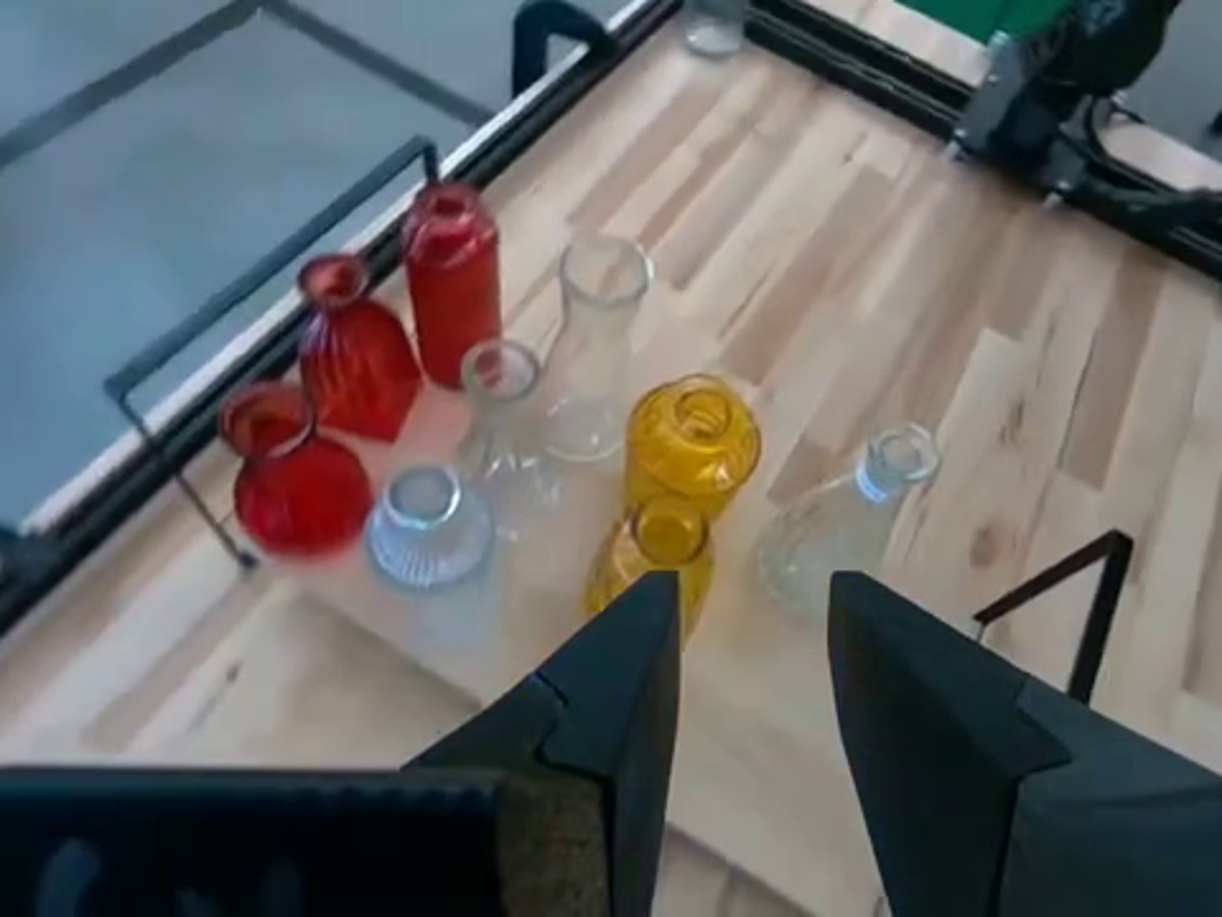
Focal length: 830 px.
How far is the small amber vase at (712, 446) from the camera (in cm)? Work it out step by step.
True size ≈ 6.9 cm
Endpoints: (626, 442), (759, 449)
Size in pixels = √((759 - 626)² + (449 - 442)²) = 133 px
Depth = focal length · true size / size in pixels = 830 · 6.9 / 133 = 43.1 cm
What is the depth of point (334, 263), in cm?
41.7
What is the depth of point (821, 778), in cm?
44.4
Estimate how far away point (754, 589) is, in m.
0.491
